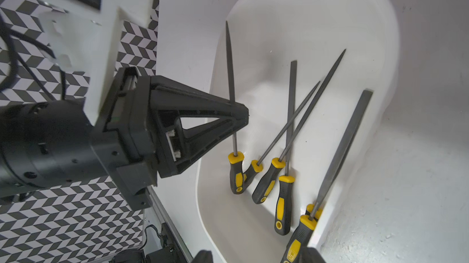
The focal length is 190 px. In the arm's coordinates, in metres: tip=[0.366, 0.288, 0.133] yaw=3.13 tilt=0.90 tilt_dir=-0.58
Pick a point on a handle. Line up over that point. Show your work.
Handle: pixel (266, 183)
Spot straight below the gripper: (334, 198)
Gap right in the picture ≈ -0.071 m
Gap up in the picture ≈ 0.003 m
Picture right, in the arm's axes = (cos(yaw), sin(yaw)) = (cos(3.13), sin(3.13)) = (-1.000, 0.012)
Picture up, in the arm's axes = (-sin(yaw), cos(yaw)) = (-0.012, -1.000)
Move = gap right · picture right + gap up · picture up = -0.071 · (-1.000, 0.012) + 0.003 · (-0.012, -1.000) = (0.071, -0.004) m
New position = tip + move = (0.366, 0.288) + (0.071, -0.004) = (0.437, 0.284) m
Distance to move = √(0.071² + (-0.004)²) = 0.071 m
Already lined up (within 0.02 m)? 0.071 ≥ 0.02, so no
